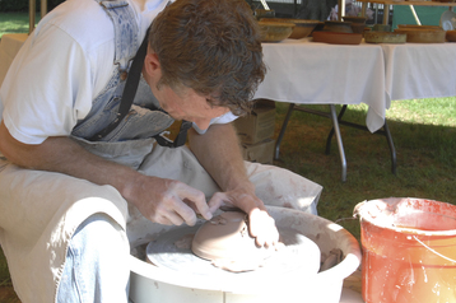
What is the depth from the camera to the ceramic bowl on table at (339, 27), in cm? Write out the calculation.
Opposite edges: (323, 25), (352, 28)
Physical span across the line of sight ~ 18.0 cm
Span in the image = sqrt((352 - 323)**2 + (28 - 25)**2) = 29 px
Focal length ~ 640 px
Depth = focal length * physical span / span in the image = 640 * 18.0 / 29 = 397.2 cm
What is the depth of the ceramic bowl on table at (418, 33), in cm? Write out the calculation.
Opposite edges: (397, 31), (445, 33)
Physical span across the line of sight ~ 30.1 cm
Span in the image = sqrt((445 - 397)**2 + (33 - 31)**2) = 48 px
Depth = focal length * physical span / span in the image = 640 * 30.1 / 48 = 401.3 cm
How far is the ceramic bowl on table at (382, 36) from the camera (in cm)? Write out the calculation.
Opposite edges: (363, 36), (406, 37)
Physical span across the line of sight ~ 26.3 cm
Span in the image = sqrt((406 - 363)**2 + (37 - 36)**2) = 43 px
Depth = focal length * physical span / span in the image = 640 * 26.3 / 43 = 391.4 cm
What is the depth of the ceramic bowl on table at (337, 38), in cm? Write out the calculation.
Opposite edges: (311, 35), (361, 40)
Physical span across the line of sight ~ 30.3 cm
Span in the image = sqrt((361 - 311)**2 + (40 - 35)**2) = 50 px
Depth = focal length * physical span / span in the image = 640 * 30.3 / 50 = 387.8 cm
